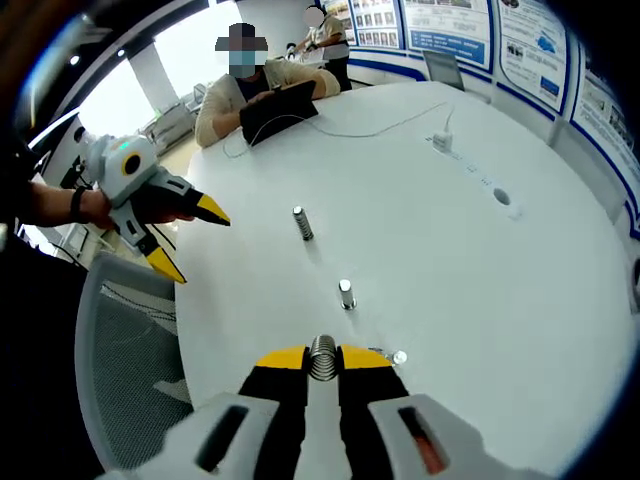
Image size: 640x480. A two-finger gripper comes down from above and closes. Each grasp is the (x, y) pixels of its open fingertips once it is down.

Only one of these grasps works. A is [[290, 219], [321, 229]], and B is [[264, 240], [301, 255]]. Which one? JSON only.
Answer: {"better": "A", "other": "misses"}

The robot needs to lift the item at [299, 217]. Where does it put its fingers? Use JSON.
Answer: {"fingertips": [[298, 236], [308, 216]]}

